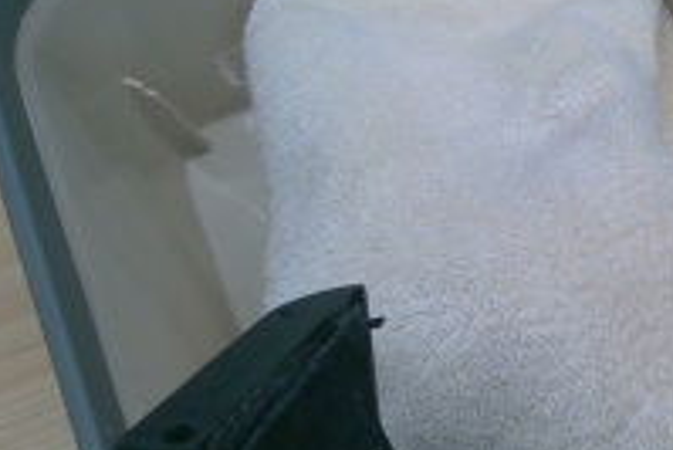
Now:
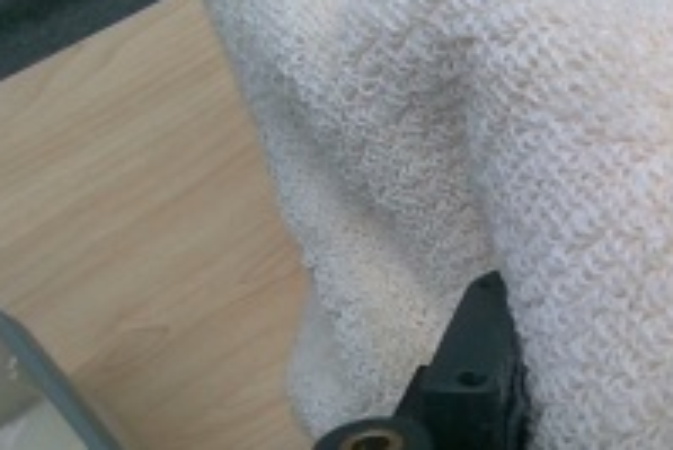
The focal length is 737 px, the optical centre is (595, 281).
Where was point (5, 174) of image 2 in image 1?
out of view
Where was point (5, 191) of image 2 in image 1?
out of view
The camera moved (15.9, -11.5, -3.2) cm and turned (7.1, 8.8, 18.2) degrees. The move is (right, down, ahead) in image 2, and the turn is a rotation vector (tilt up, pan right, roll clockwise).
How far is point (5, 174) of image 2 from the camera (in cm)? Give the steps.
In image 1: out of view, so can't triangulate
Depth ≈ 37.2 cm
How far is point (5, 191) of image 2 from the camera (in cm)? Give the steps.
In image 1: out of view, so can't triangulate
Depth ≈ 36.7 cm
